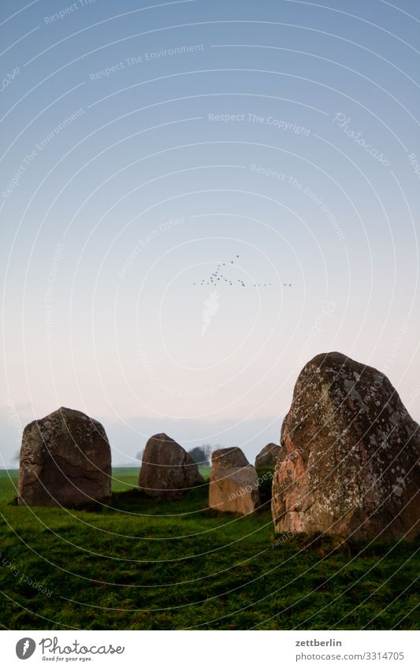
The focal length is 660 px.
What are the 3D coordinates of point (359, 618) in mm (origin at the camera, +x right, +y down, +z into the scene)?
(2324, 4403, 10219)

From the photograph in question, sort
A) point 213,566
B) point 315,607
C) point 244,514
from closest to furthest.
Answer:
point 315,607, point 213,566, point 244,514

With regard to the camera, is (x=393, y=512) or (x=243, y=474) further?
(x=243, y=474)

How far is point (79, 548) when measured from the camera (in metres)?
14.0

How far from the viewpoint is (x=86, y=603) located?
36.8 ft

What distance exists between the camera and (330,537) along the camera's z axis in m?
13.5

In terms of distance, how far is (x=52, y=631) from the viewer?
32.8ft

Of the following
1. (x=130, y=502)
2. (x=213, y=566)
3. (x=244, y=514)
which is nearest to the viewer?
(x=213, y=566)

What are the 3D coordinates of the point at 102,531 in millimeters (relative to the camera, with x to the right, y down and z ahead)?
(-2499, 4593, 15352)

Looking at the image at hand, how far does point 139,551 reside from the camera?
13.7 m

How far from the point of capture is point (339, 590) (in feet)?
36.9

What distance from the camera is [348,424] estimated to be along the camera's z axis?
1443cm

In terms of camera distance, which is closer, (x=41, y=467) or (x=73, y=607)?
(x=73, y=607)

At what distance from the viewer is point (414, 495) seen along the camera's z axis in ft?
47.1

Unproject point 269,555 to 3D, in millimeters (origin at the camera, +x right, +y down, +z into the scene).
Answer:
(1168, 4375, 13008)

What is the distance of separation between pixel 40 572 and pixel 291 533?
5.31m

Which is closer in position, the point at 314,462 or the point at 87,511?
the point at 314,462

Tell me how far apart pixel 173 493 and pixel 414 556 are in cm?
1393

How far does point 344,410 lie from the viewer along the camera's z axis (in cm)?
1466

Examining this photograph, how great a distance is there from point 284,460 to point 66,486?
958 centimetres

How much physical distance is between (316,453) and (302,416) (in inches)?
40.3

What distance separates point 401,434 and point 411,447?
39 centimetres

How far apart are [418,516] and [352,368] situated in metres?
3.55
